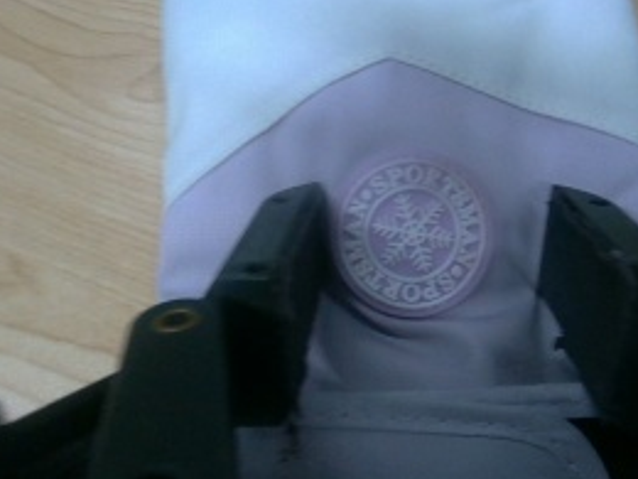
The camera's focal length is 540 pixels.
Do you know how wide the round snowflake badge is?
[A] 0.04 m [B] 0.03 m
B
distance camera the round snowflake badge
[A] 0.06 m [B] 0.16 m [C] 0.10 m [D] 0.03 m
C
